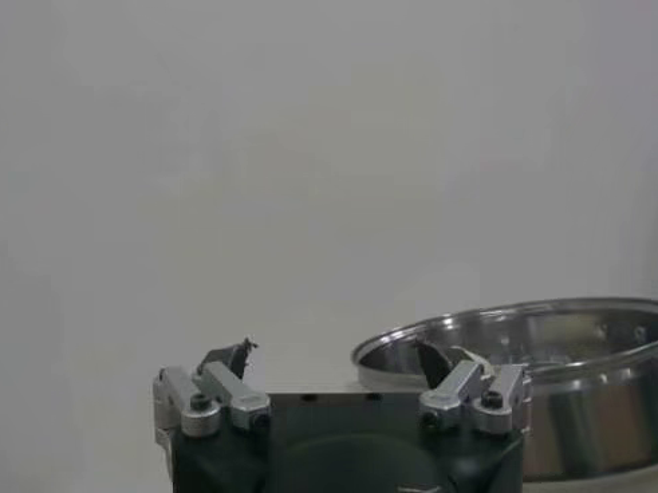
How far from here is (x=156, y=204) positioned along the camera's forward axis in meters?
0.68

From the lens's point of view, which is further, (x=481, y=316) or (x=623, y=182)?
(x=623, y=182)

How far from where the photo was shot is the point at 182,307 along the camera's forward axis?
2.251 ft

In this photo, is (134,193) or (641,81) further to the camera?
(641,81)

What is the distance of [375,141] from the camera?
765 millimetres

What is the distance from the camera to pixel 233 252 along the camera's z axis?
0.70 metres

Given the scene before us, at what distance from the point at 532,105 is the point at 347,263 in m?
0.46

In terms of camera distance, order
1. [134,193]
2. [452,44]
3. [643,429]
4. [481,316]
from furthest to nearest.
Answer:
[452,44] → [134,193] → [481,316] → [643,429]

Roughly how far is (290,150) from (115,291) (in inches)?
13.95

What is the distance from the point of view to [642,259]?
0.88m

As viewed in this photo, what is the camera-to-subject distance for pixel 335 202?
0.74 meters

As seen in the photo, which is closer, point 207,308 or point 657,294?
point 207,308

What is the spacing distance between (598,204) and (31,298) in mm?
999

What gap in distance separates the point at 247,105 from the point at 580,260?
0.67 metres

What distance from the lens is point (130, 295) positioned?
2.196 ft

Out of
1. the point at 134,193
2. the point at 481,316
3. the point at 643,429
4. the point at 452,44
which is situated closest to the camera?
the point at 643,429

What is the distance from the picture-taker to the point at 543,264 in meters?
0.83

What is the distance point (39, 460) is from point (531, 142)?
0.98 m

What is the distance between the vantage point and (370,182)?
2.494 feet

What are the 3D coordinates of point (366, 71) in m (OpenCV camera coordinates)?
(0.063, -0.299, 0.765)

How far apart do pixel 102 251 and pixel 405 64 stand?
59.2 cm

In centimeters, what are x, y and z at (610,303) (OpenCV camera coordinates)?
(29.9, 6.1, 48.0)

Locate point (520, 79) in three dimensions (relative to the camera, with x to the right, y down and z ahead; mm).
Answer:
(354, -308, 836)
